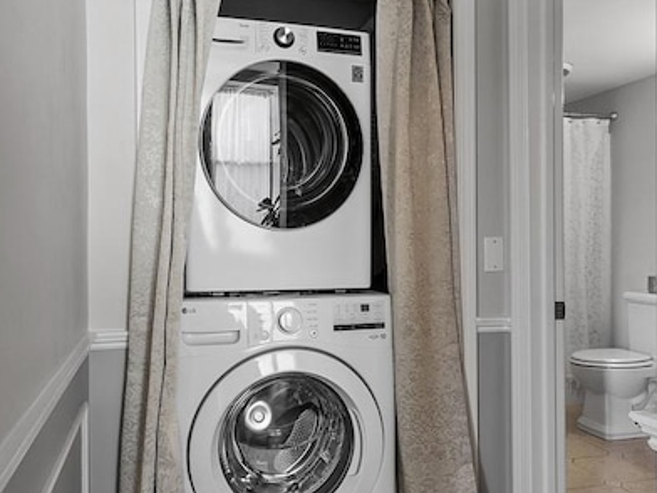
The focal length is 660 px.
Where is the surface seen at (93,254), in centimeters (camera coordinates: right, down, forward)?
(-70, 2, 194)

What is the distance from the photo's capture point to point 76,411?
167cm

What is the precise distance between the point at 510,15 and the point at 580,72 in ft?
9.47

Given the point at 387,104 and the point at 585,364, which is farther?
the point at 585,364

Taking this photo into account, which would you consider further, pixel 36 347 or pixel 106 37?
pixel 106 37

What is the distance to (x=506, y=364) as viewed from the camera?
2259 mm

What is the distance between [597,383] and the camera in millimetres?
4166

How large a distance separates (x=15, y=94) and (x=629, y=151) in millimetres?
4723

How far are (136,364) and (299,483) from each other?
2.09ft

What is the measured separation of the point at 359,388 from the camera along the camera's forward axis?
2.04 meters

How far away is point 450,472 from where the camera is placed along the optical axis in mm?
2096

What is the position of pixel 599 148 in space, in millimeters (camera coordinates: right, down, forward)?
(1979, -719, 4819)

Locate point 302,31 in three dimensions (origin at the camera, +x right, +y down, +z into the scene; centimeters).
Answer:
(-8, -68, 205)

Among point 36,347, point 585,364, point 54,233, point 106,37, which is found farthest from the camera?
point 585,364

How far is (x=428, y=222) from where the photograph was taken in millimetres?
2134

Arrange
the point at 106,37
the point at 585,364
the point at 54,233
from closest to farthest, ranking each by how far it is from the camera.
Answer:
the point at 54,233 → the point at 106,37 → the point at 585,364

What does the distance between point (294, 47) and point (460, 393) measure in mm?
1218

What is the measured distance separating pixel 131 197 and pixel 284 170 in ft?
1.59

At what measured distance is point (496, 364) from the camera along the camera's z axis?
2.26 metres

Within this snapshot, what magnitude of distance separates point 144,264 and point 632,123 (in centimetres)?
414

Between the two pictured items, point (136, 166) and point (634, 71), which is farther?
point (634, 71)

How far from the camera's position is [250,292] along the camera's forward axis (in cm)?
205

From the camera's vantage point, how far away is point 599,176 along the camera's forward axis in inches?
189
